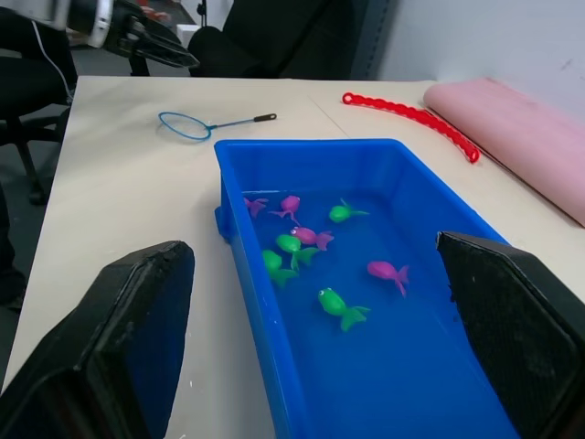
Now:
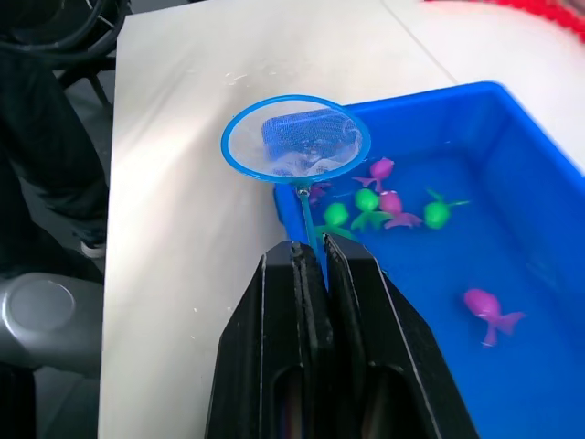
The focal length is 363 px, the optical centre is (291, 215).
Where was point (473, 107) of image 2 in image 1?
[380, 157]
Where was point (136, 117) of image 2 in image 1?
[85, 149]
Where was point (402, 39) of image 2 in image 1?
[327, 125]
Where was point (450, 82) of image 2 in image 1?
hidden
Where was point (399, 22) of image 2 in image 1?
[324, 114]
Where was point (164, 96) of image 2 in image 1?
[116, 137]
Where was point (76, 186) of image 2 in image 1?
out of view
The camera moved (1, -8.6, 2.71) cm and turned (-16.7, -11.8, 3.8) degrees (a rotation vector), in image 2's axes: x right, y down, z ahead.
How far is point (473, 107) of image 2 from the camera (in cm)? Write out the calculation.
Match in image 1: (380, 157)
Lens distortion: small
With the camera's turn undone = (380, 157) rotated by (16.7, 11.8, -3.8) degrees = (471, 19)
Disparity in y = 19 - 107 = -88 px
Pixels from centre = 19 - 215 = -196 px
Depth = (focal length * move down - pixels from centre * move ahead) / disparity = (363 * (-8.6) - (-196) * 2.71) / (-88) = (-3121.8 - (-531.16)) / (-88) = -2590.64 / (-88) = 29.4 cm
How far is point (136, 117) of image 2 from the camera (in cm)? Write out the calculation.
Match in image 1: (85, 149)
Lens distortion: small
With the camera's turn undone = (85, 149) rotated by (16.7, 11.8, -3.8) degrees = (154, 54)
Disparity in y = 54 - 117 = -63 px
Pixels from centre = 54 - 215 = -161 px
Depth = (focal length * move down - pixels from centre * move ahead) / disparity = (363 * (-8.6) - (-161) * 2.71) / (-63) = (-3121.8 - (-436.31)) / (-63) = -2685.49 / (-63) = 42.6 cm
